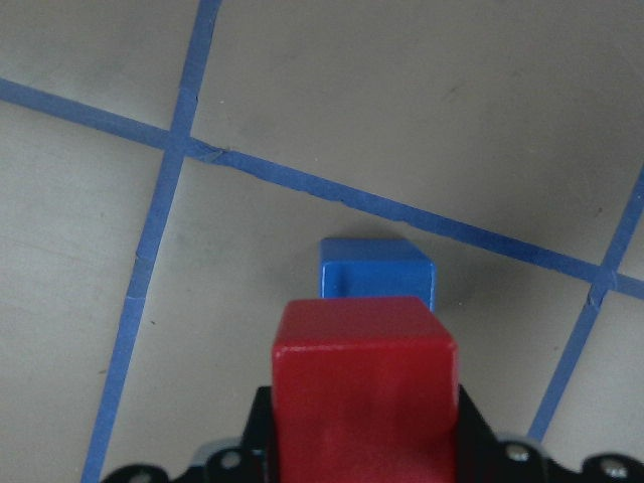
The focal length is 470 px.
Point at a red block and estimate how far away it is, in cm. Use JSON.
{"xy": [365, 379], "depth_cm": 12.5}
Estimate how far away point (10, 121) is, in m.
0.227
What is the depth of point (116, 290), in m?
0.246
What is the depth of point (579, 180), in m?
0.243
